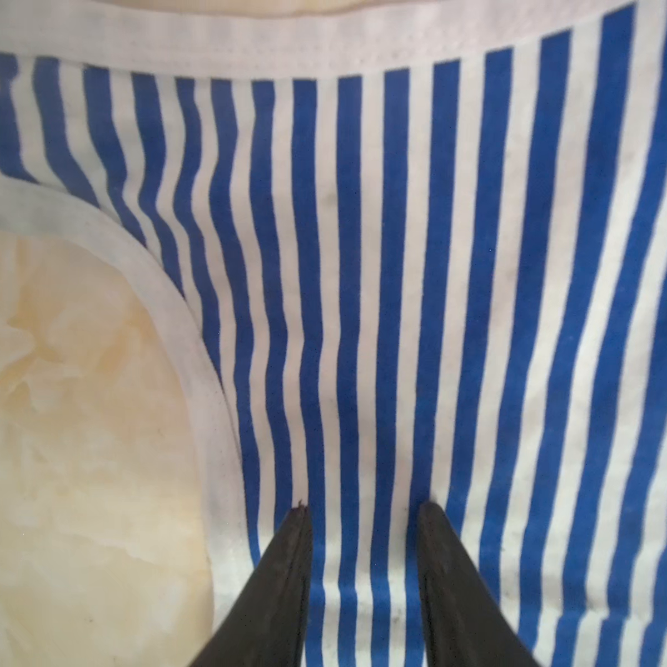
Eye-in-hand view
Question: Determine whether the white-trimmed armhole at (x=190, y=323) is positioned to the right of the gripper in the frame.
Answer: no

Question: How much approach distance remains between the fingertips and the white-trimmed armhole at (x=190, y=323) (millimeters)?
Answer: Around 29 millimeters forward.

